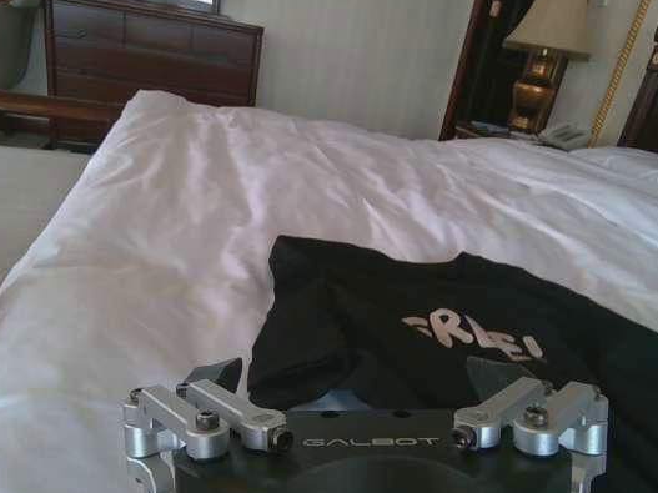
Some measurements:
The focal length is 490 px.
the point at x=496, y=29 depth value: 136.7 inches.
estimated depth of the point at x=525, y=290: 24.8 inches.
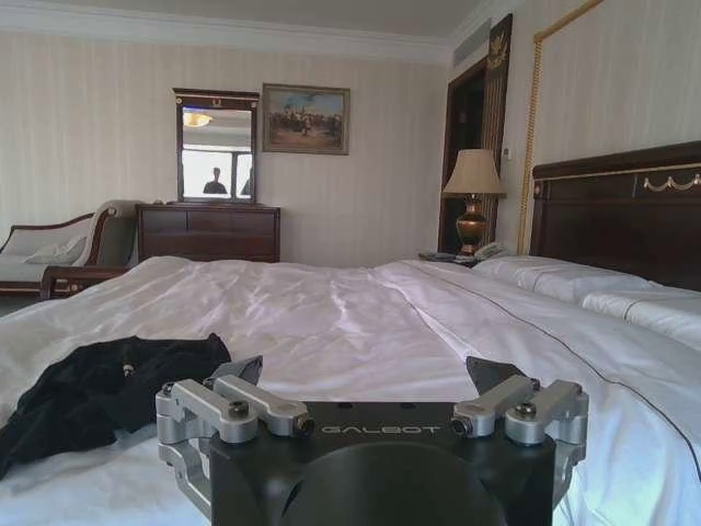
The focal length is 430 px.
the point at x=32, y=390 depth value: 24.3 inches.
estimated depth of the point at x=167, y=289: 55.6 inches.
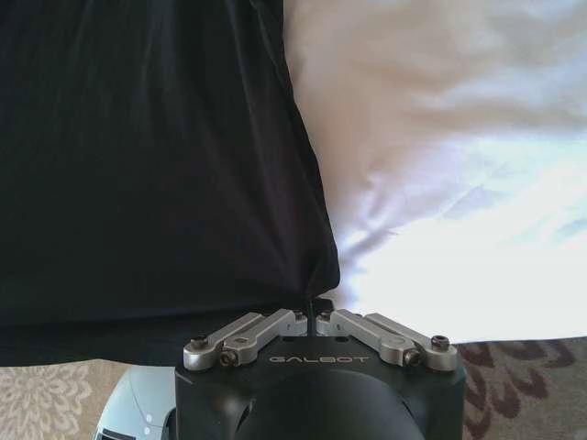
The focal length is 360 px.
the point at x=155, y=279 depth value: 11.1 inches.
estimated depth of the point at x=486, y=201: 8.6 inches.
